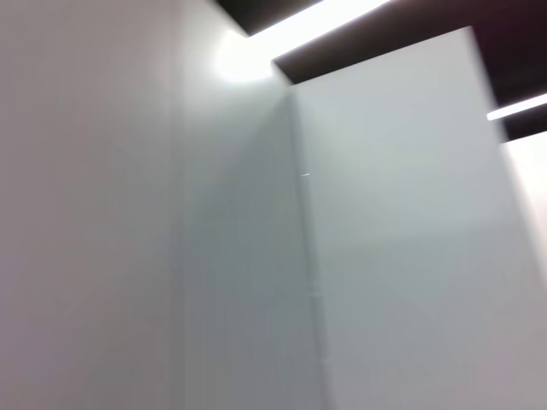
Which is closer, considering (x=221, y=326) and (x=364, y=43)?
(x=221, y=326)

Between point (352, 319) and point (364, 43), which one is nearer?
point (352, 319)

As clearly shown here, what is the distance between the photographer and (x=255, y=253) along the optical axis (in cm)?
90.2

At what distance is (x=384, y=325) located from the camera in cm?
92.7

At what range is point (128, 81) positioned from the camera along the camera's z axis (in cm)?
71.3

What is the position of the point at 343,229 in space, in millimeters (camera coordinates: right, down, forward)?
(150, 44, 1038)

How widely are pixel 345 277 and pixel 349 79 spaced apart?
0.450 meters

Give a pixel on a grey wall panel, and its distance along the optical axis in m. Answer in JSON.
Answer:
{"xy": [385, 257], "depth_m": 0.973}

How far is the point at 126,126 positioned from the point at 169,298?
233 mm

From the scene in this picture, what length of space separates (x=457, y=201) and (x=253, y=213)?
366mm

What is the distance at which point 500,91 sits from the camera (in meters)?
2.801

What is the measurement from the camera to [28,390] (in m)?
0.482

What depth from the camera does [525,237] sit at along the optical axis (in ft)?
2.816

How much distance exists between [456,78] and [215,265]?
2.003ft

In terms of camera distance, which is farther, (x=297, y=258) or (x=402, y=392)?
(x=297, y=258)

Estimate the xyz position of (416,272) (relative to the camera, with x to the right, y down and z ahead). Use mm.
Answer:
(265, 116, 932)

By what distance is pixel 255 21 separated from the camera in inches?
102.15

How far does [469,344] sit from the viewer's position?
844 mm
